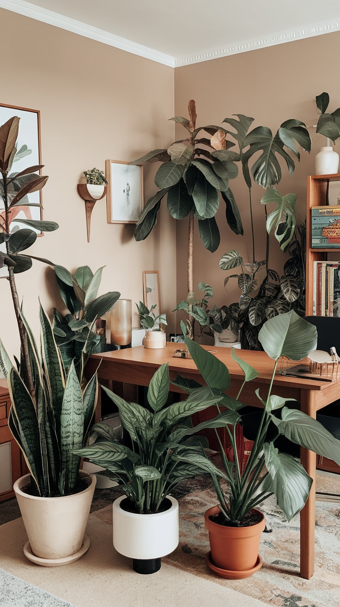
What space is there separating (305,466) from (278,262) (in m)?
2.06

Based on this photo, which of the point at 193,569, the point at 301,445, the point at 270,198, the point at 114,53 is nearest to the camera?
the point at 301,445

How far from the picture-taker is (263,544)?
2650mm

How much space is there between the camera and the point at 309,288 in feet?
11.9

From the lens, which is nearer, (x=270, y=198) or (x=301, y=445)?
(x=301, y=445)

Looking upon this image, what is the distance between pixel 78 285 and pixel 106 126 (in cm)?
127

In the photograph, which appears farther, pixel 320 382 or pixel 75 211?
pixel 75 211

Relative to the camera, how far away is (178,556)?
8.29ft

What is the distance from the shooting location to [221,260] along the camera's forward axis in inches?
153

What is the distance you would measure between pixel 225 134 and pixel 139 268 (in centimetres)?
121

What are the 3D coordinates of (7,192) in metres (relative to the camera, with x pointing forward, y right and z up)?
(2.64, -0.78, 0.53)

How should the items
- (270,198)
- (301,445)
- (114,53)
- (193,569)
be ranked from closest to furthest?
(301,445), (193,569), (270,198), (114,53)

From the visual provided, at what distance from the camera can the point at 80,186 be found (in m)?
3.78

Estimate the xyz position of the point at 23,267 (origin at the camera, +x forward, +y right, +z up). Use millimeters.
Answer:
(2322, -613, 152)

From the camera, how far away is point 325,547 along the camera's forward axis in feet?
8.58

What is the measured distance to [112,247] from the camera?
412 cm

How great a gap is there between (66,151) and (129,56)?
104 cm

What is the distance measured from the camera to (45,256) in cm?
362

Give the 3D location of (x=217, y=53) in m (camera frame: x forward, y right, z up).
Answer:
(4.31, 0.37, 1.94)

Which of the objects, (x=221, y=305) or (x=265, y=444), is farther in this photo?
(x=221, y=305)

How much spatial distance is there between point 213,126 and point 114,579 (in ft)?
9.61

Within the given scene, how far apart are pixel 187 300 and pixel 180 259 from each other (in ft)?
2.41

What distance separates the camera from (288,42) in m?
3.97
